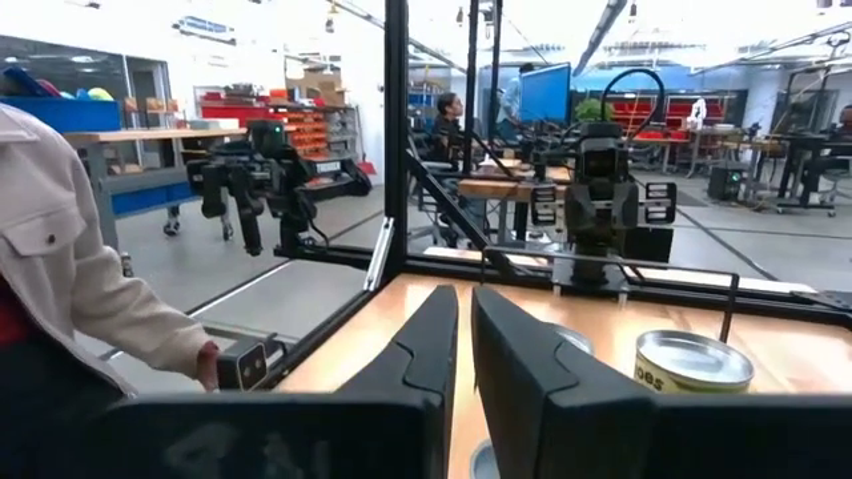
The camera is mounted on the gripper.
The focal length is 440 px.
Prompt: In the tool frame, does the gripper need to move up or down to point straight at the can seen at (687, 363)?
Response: Down

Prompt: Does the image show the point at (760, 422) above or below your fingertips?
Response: Below

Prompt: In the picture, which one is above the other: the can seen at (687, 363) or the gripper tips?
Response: The gripper tips

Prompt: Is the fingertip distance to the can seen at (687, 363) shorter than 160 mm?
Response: No

